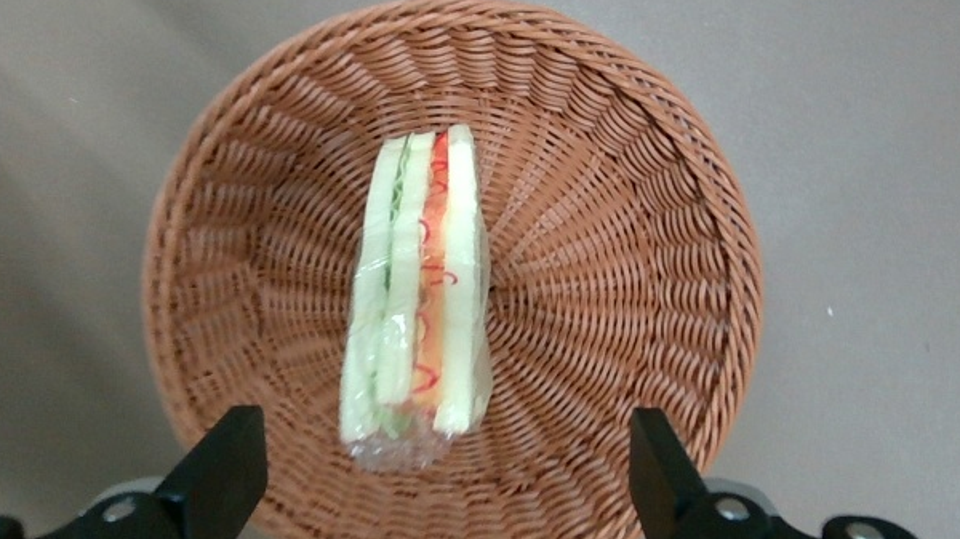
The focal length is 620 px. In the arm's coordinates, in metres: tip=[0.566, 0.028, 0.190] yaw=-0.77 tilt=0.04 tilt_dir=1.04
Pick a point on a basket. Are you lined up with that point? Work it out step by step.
Basket: at (656, 227)
Spot straight below the gripper: (468, 327)
Error right in the picture ~ 0.096 m
Error up in the picture ~ 0.025 m
Picture right, in the arm's axes = (cos(yaw), sin(yaw)) = (cos(-0.77), sin(-0.77)) = (0.718, -0.696)
Picture up, in the arm's axes = (-sin(yaw), cos(yaw)) = (0.696, 0.718)
Move = error right * picture right + error up * picture up = 0.096 * (0.718, -0.696) + 0.025 * (0.696, 0.718) = (0.086, -0.049) m
Goal = tip + move = (0.566, 0.028) + (0.086, -0.049) = (0.652, -0.021) m
Length of the move = sqrt(0.086**2 + (-0.049)**2) = 0.099 m
Lined up (within 0.02 m)? 0.099 >= 0.02, so no
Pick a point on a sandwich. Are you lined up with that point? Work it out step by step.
Sandwich: at (415, 287)
Spot straight below the gripper: (468, 327)
Error right in the picture ~ -0.021 m
Error up in the picture ~ 0.014 m
Picture right, in the arm's axes = (cos(yaw), sin(yaw)) = (cos(-0.77), sin(-0.77)) = (0.718, -0.696)
Picture up, in the arm's axes = (-sin(yaw), cos(yaw)) = (0.696, 0.718)
Move = error right * picture right + error up * picture up = -0.021 * (0.718, -0.696) + 0.014 * (0.696, 0.718) = (-0.005, 0.025) m
Goal = tip + move = (0.566, 0.028) + (-0.005, 0.025) = (0.561, 0.053) m
Length of the move = sqrt((-0.005)**2 + 0.025**2) = 0.025 m
Lined up (within 0.02 m)? 0.025 >= 0.02, so no
